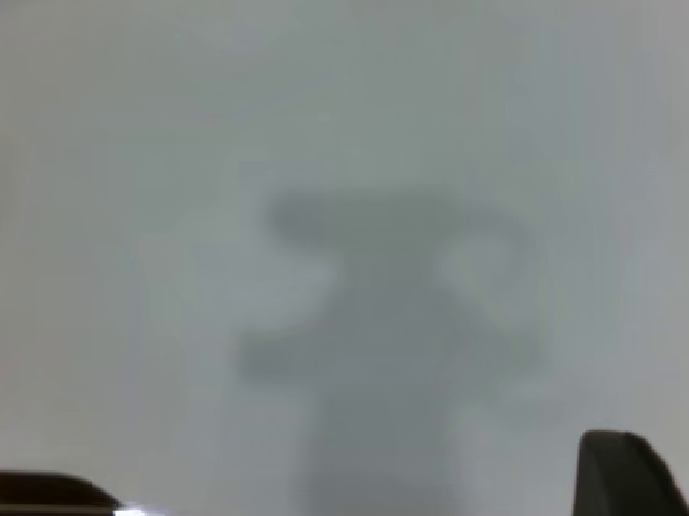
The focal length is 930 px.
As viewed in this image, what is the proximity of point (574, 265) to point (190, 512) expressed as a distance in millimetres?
255

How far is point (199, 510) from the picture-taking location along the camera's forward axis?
0.513 meters

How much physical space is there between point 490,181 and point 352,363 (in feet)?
0.422

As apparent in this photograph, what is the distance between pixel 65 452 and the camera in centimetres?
50.4

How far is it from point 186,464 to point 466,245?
19.7 centimetres

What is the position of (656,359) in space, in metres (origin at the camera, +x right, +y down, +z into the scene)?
(0.178, 0.058, 0.541)

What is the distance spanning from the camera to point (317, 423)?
0.519 meters

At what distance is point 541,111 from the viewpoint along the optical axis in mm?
528

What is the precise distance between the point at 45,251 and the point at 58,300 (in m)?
0.027

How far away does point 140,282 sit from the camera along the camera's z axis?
50.6 cm

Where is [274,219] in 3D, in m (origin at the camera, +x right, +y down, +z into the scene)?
(-0.039, -0.021, 0.513)

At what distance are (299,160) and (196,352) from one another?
0.120 meters

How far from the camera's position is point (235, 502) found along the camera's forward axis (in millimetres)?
515

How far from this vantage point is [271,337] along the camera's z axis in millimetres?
515

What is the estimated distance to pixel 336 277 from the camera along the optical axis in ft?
1.700

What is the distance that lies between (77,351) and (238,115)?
155 millimetres

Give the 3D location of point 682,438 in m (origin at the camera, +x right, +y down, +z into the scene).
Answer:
(0.194, 0.104, 0.544)

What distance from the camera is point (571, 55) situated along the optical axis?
529 millimetres
